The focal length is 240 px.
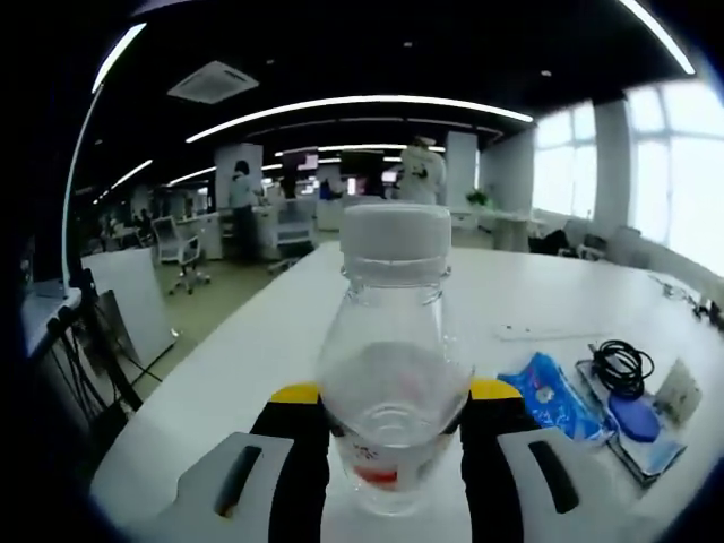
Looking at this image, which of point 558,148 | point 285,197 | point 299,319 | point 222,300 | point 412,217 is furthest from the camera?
point 558,148

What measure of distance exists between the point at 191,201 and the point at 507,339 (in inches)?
206.77

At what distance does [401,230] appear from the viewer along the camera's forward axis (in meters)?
0.060

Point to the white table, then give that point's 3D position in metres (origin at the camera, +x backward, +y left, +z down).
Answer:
(284, 338), at (-0.315, 0.148, 0.086)

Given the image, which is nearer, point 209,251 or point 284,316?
point 284,316

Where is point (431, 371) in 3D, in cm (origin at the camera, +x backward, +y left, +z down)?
(-6.8, -1.3, 2.8)

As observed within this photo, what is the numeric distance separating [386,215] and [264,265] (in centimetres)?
342.6

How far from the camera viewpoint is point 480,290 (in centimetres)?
50.4

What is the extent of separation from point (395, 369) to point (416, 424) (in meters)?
0.021

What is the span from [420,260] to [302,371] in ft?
0.824

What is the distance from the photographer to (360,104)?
12.862ft

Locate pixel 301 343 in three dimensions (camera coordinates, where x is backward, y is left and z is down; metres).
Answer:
(-0.310, 0.119, 0.090)

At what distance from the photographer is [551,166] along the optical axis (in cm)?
293.1

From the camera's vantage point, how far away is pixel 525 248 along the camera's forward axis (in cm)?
271.6

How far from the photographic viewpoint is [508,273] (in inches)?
24.29

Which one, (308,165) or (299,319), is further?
(308,165)

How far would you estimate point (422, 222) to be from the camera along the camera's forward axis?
61 millimetres

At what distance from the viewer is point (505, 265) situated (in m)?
0.694

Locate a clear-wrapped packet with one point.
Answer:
(656,454)
